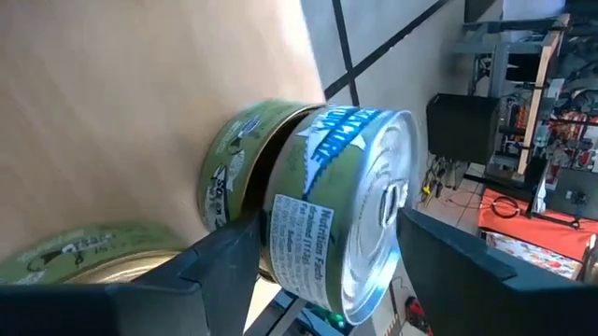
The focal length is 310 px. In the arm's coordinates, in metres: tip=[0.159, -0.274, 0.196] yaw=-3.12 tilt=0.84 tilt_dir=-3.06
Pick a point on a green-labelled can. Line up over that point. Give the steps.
Green-labelled can: at (249, 139)
Going straight down, the gripper lands at: (335, 220)
Gap right in the image ≈ -0.007 m
Gap up in the image ≈ 0.025 m
Image right, in the arm's axes = (cos(yaw), sin(yaw)) = (cos(-3.12), sin(-3.12)) = (-1.000, -0.022)
Image up, in the arm's axes = (-sin(yaw), cos(yaw)) = (0.022, -1.000)
Move = gap right × image right + gap up × image up = -0.007 × (-1.000, -0.022) + 0.025 × (0.022, -1.000) = (0.008, -0.025) m
Goal = tip + move = (0.159, -0.274) + (0.008, -0.025) = (0.167, -0.299) m
Distance to move = √(0.008² + (-0.025)²) = 0.026 m
Lined up to begin with (within 0.02 m)? 0.026 ≥ 0.02, so no
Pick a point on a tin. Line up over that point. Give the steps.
Tin: at (343, 177)
Going straight down, the gripper lands at: (335, 220)
Gap right in the image ≈ -0.005 m, after correcting for the viewing angle (in raw pixels, the point is right of the landing spot)
Gap up in the image ≈ 0.019 m
Image right, in the arm's axes = (cos(yaw), sin(yaw)) = (cos(-3.12), sin(-3.12)) = (-1.000, -0.022)
Image up, in the arm's axes = (-sin(yaw), cos(yaw)) = (0.022, -1.000)
Move = gap right × image right + gap up × image up = -0.005 × (-1.000, -0.022) + 0.019 × (0.022, -1.000) = (0.005, -0.019) m
Goal = tip + move = (0.159, -0.274) + (0.005, -0.019) = (0.164, -0.293) m
Distance to move = √(0.005² + (-0.019)²) = 0.01965 m
Lined up to begin with (within 0.02 m)? 0.01965 < 0.02, so yes
